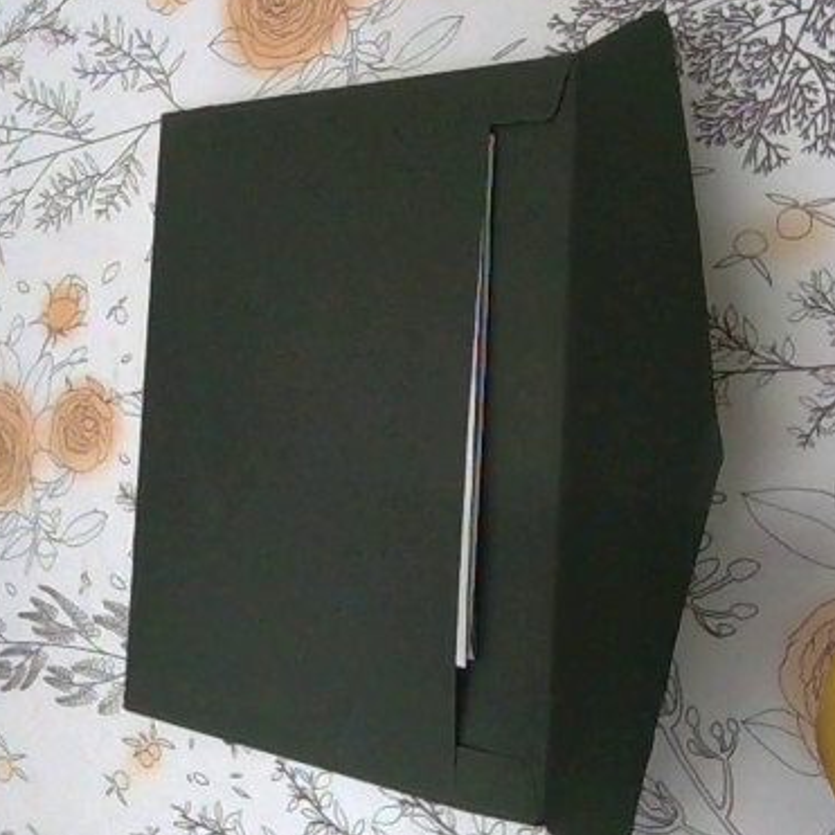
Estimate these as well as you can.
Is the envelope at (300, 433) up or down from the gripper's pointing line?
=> down
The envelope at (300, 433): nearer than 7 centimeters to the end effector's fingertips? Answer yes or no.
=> no
